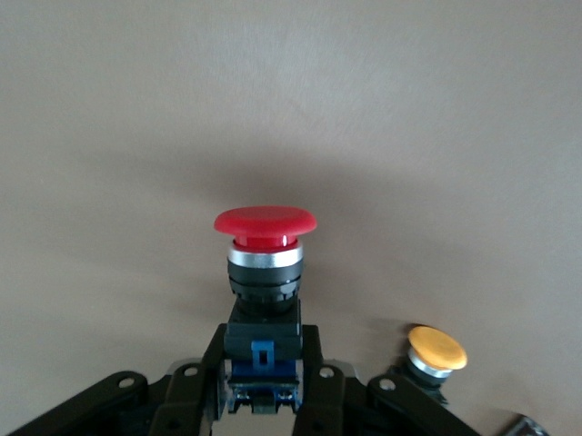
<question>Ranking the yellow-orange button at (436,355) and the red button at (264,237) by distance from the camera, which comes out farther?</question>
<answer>The yellow-orange button, I'd say.</answer>
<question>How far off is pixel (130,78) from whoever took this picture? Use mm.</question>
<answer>217 mm, roughly.</answer>
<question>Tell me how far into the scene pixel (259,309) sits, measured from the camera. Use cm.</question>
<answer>Somewhere near 13.1 cm.</answer>
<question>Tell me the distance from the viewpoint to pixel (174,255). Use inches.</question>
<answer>I'd say 9.7 in.</answer>
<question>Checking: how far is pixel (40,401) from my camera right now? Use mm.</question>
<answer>It's about 283 mm away.</answer>
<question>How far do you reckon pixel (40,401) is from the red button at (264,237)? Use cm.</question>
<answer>I get 28.5 cm.</answer>
